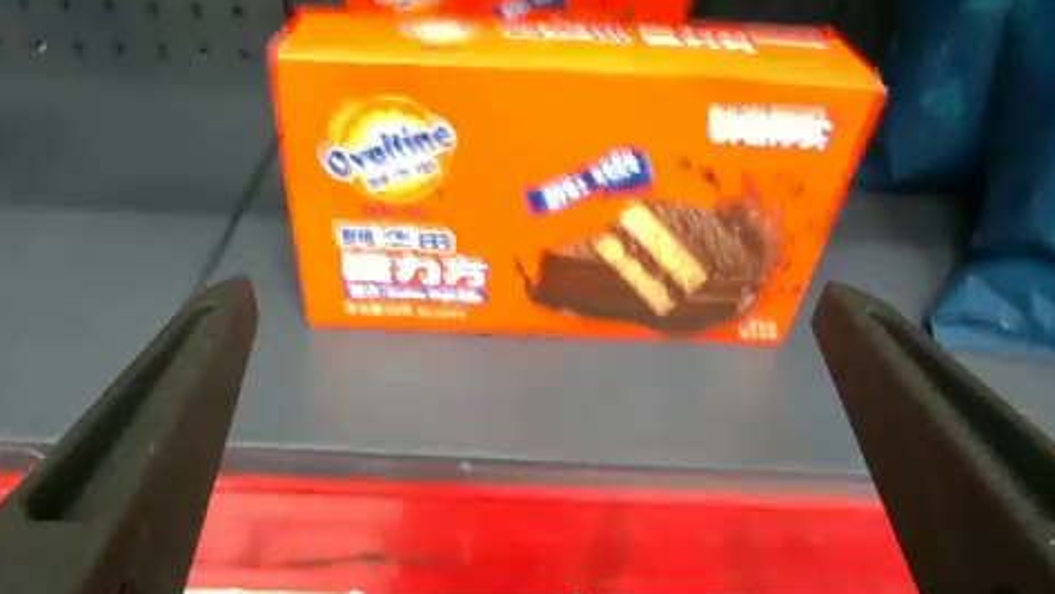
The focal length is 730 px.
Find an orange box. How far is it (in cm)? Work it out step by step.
Pixel: (568, 179)
Endpoints: (283, 167), (844, 188)
Apparent span = sqrt((844 - 283)^2 + (188 - 167)^2) = 561 px
Actual span: about 18.5 cm
Distance from the camera = focal length * actual span / apparent span = 730 * 18.5 / 561 = 24.1 cm
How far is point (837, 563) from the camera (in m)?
0.236
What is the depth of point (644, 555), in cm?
23.4
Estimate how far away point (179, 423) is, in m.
0.090
